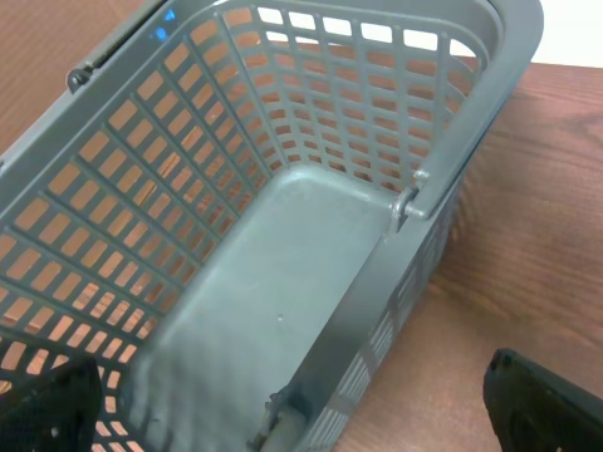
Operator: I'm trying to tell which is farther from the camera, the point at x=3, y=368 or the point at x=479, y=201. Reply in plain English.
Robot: I'd go with the point at x=479, y=201.
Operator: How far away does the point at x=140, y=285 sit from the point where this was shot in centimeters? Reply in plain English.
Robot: Around 41.6 centimetres.
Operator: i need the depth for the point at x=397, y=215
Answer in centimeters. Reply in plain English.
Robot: That's 17.2 centimetres.
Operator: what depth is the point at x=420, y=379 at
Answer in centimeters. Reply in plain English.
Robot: About 39.6 centimetres from the camera.
